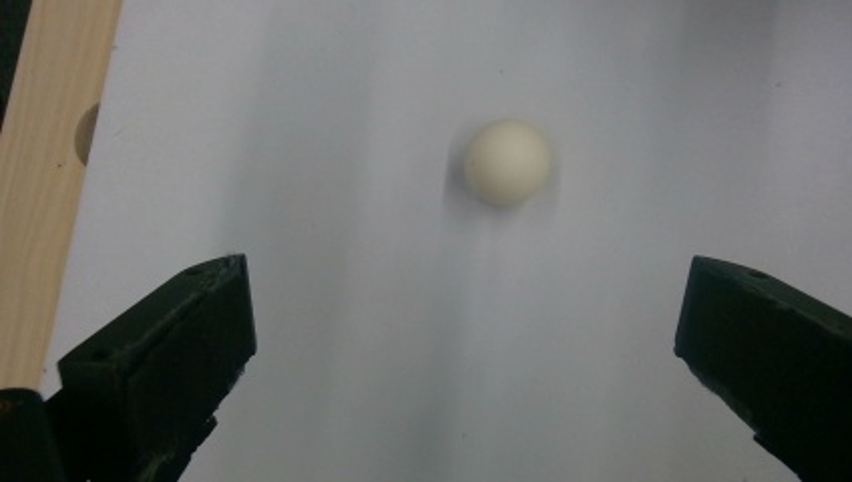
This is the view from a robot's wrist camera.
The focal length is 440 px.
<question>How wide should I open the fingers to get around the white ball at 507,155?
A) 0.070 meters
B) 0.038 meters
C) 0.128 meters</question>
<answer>B</answer>
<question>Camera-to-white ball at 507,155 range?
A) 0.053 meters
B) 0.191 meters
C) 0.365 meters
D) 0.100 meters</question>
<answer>B</answer>
